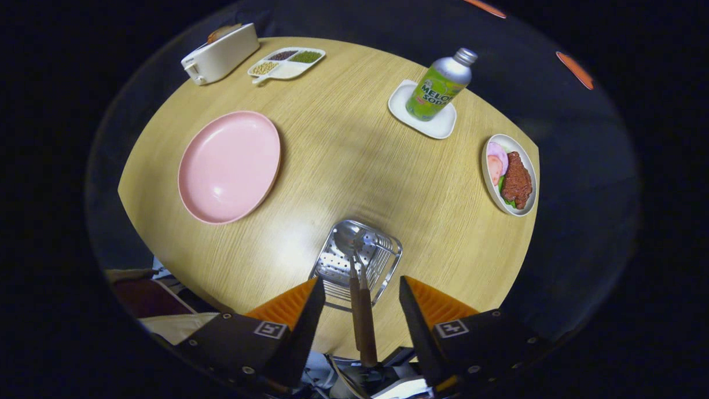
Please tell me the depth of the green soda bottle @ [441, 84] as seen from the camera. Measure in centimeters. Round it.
Approximately 19 centimeters.
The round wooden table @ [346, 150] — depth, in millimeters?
Approximately 287 millimeters.
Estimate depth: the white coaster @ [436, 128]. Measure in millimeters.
Approximately 304 millimeters.
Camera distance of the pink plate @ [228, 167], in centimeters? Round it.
Approximately 26 centimeters.
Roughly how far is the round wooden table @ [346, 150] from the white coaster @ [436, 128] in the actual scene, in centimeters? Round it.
Approximately 17 centimeters.
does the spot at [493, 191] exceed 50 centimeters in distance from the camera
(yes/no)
No.
